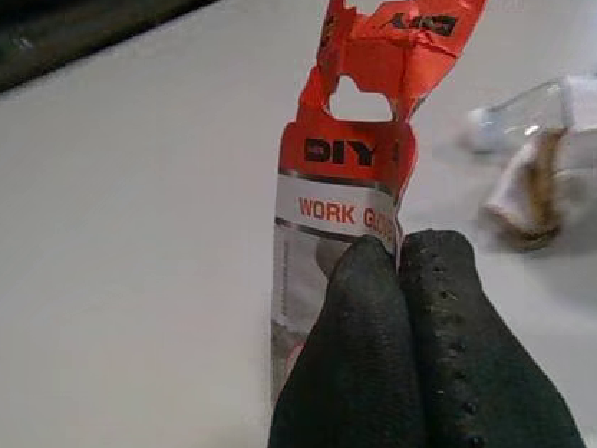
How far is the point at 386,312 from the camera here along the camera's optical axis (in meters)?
0.07

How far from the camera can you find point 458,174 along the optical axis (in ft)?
1.19

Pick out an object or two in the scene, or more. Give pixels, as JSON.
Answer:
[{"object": "clear plastic bottle", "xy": [527, 112]}]

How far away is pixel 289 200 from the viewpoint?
0.13 metres

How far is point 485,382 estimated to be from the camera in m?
0.06

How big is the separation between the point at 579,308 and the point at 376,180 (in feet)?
0.65

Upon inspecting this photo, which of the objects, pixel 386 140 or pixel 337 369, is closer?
pixel 337 369

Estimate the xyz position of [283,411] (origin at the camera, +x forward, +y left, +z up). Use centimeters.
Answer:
(6.9, 0.2, -2.2)

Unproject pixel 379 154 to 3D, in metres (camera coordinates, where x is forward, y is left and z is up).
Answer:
(0.109, -0.015, 0.013)

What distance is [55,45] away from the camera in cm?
98.0

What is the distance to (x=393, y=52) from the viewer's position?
10.1cm

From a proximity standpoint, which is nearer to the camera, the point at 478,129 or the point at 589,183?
the point at 589,183

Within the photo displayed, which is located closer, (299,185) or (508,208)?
(299,185)

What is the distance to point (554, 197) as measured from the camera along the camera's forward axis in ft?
0.93

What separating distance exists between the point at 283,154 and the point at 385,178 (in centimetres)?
3.0

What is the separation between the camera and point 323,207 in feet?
0.40

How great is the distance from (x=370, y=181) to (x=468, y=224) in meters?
0.23

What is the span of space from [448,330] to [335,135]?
0.195ft
